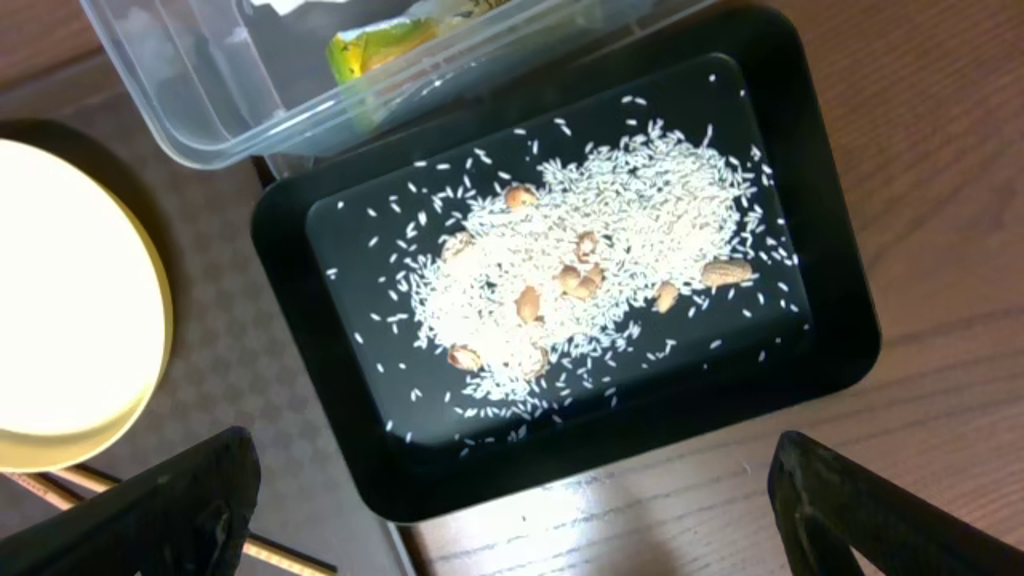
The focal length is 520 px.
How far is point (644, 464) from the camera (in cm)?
30.5
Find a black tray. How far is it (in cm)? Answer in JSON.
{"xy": [418, 482], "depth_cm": 30.1}
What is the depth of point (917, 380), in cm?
29.1
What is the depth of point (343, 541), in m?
0.316
